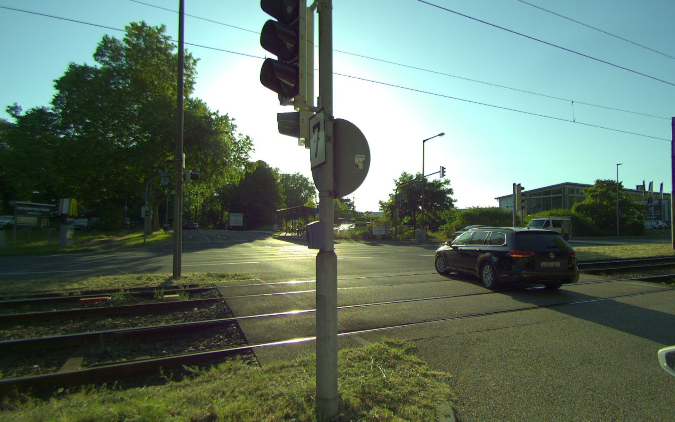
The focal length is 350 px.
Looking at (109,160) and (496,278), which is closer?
(496,278)

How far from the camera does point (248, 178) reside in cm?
6805

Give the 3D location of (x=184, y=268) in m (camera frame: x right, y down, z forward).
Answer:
(-5.42, 1.84, 12.04)

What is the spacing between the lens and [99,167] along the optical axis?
108ft

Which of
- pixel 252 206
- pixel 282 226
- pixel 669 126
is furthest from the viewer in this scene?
pixel 252 206

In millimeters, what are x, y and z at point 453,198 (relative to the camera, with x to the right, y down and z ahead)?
(11999, -1560, 36573)

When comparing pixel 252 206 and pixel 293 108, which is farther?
pixel 252 206

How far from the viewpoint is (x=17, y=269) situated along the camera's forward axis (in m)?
12.1

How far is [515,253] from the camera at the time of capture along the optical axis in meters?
7.32

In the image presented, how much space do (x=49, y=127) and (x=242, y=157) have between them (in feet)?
57.6

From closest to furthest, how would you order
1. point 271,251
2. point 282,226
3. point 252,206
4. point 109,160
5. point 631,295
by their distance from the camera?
1. point 631,295
2. point 271,251
3. point 109,160
4. point 282,226
5. point 252,206

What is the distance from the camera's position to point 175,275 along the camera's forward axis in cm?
972

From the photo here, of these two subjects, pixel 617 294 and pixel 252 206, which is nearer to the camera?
pixel 617 294

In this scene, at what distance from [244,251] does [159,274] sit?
983 centimetres

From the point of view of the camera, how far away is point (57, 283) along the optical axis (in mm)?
8438

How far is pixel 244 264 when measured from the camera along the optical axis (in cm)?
1336

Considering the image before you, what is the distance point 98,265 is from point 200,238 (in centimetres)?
2001

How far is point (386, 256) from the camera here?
15.7 meters

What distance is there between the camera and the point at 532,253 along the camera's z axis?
7.31 m

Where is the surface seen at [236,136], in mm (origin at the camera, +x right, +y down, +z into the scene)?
(-12311, -8797, 40969)

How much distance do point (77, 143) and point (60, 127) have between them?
345 centimetres

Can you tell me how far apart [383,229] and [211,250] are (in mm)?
19367

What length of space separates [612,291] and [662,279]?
2873 mm
